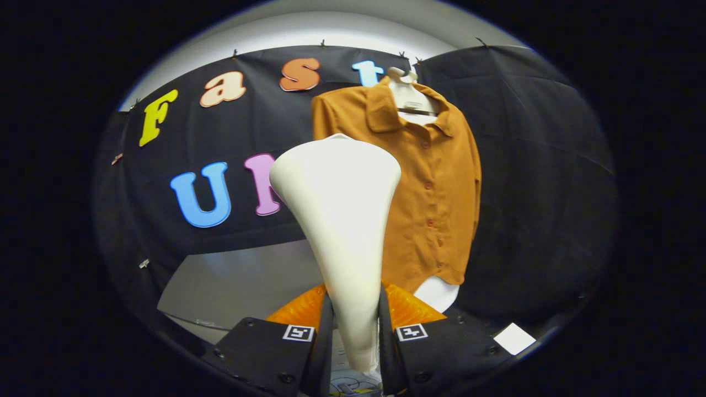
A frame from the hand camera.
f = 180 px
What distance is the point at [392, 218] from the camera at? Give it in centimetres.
34.9 centimetres from the camera.

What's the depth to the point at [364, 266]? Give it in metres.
Estimated at 0.104 metres.

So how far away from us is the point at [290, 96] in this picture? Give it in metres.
Somewhere near 0.658 metres.

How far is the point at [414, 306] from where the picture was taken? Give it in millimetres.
Maybe 92 millimetres.

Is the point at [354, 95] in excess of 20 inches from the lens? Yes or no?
no

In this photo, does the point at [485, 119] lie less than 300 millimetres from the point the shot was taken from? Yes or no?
no

